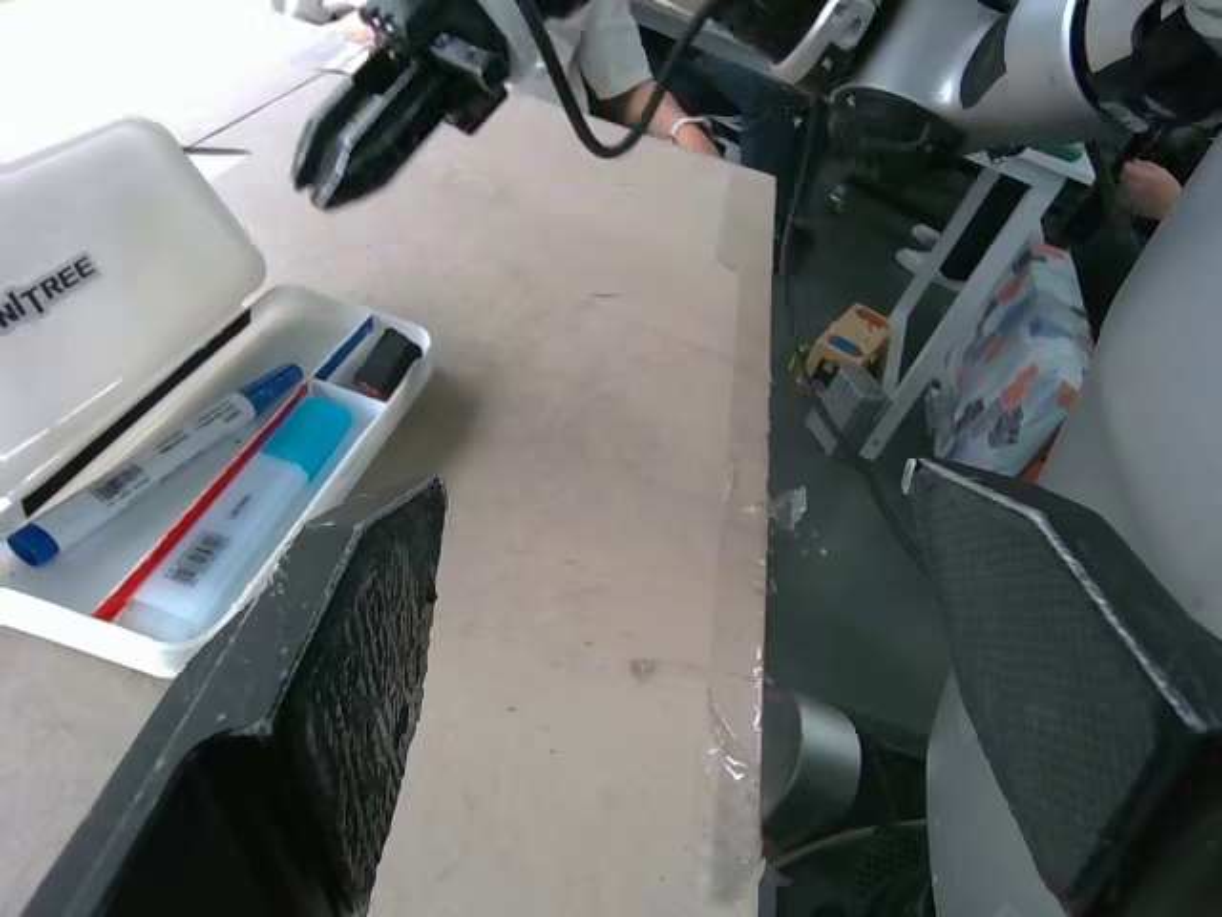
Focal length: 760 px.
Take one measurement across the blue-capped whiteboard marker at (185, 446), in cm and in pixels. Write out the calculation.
True size ≈ 12.3 cm
Opposite edges: (18, 555), (300, 372)
Apparent size = √((300 - 18)² + (555 - 372)²) = 336 px
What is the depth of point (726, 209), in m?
0.610
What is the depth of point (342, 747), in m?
0.066
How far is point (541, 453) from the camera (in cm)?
34.6
